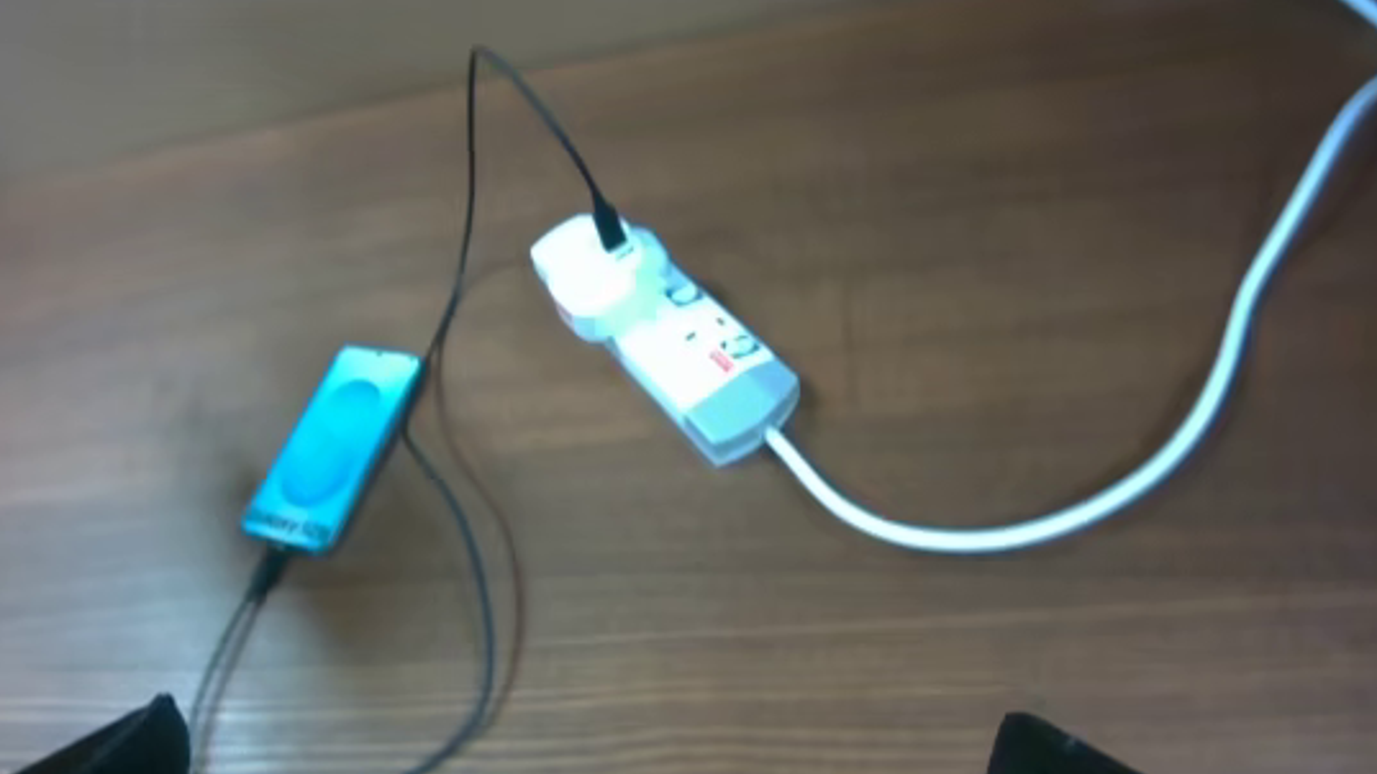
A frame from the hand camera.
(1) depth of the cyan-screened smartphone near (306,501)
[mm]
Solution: 506
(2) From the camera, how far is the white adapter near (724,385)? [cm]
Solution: 46.2
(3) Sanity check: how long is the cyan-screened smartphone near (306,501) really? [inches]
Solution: 5.7
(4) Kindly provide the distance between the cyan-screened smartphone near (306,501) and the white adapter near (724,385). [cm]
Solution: 25.9
